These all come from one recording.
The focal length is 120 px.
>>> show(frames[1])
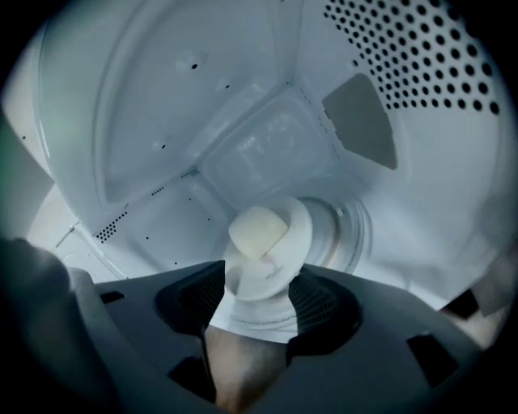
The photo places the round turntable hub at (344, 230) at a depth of 112 mm.
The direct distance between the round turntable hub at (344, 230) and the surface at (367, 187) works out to 64 mm.
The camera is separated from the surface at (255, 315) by 93 mm.
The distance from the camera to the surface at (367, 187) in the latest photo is 119 mm.
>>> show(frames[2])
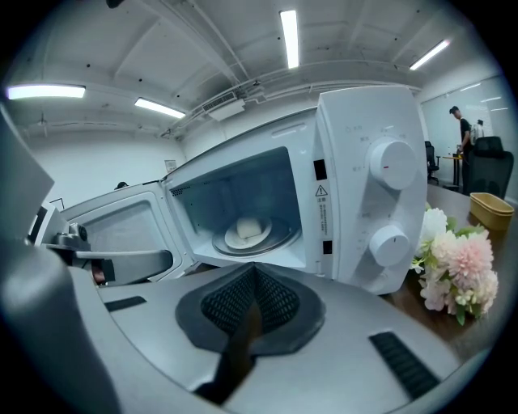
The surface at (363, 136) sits 74 mm from the camera.
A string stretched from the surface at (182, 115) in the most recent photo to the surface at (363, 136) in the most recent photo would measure 3845 mm.
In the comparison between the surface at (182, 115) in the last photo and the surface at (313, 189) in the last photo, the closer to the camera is the surface at (313, 189) in the last photo.
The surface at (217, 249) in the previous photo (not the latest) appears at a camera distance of 240 mm.
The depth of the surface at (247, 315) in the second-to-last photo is 97 mm.
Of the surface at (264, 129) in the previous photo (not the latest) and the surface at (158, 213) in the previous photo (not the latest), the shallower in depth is the surface at (158, 213) in the previous photo (not the latest).
